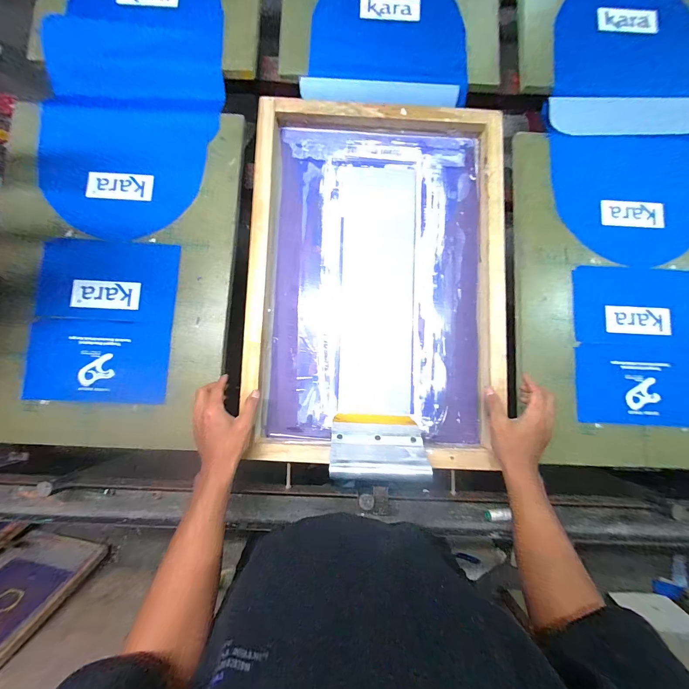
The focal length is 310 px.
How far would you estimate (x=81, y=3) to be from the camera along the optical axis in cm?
64.5

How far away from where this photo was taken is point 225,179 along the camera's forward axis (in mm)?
593

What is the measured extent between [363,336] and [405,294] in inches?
4.45

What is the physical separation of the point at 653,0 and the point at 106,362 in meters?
1.263

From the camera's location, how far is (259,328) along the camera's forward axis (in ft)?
1.769

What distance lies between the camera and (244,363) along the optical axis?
52.8 cm

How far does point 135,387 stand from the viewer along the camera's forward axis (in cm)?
56.0

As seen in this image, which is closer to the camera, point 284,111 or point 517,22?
point 284,111

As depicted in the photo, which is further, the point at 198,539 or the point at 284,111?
the point at 284,111

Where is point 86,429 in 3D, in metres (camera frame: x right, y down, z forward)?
(-0.466, 0.154, 0.560)

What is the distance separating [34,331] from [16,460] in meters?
0.281

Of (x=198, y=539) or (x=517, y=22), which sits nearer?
(x=198, y=539)

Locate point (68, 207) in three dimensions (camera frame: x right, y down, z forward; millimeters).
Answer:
(-522, -259, 587)

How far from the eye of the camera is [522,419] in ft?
1.514

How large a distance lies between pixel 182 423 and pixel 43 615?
3.342ft

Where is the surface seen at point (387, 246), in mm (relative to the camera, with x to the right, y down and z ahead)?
(84, -189, 598)

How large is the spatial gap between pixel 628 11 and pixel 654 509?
96.4 centimetres

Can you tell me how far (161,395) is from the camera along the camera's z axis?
55.9cm

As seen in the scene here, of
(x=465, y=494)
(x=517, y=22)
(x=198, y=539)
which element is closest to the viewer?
(x=198, y=539)

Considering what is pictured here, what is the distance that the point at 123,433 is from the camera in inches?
22.15

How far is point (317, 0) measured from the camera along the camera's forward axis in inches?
25.32

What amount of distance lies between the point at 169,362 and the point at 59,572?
1.071m

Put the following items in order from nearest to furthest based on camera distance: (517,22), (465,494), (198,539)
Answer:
(198,539), (465,494), (517,22)
